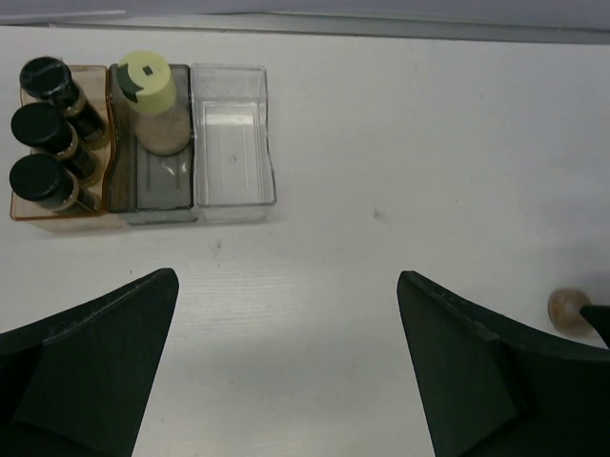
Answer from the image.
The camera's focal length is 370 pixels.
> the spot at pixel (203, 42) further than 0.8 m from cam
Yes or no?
no
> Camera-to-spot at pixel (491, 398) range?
0.077 m
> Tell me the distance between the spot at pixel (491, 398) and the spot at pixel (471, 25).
0.631 m
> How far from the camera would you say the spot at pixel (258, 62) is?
0.480 m
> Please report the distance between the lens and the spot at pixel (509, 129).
0.512 m
